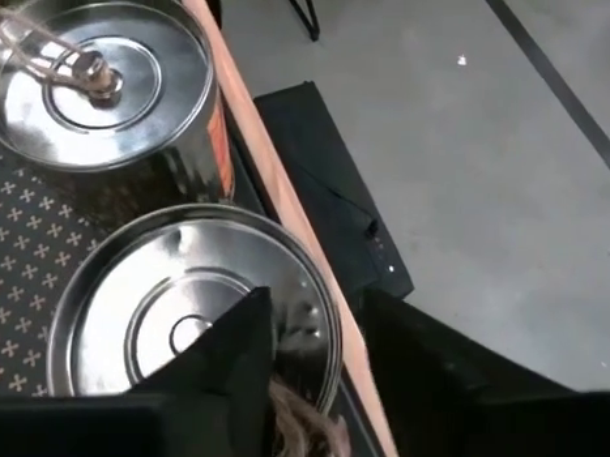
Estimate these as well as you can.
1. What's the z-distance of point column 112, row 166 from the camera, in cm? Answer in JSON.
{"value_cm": 12.6}
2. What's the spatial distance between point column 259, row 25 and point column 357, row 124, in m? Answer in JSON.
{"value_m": 0.547}
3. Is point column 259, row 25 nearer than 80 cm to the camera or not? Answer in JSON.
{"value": false}
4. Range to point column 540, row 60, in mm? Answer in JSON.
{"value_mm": 1691}
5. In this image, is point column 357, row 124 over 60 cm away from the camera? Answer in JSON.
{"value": true}
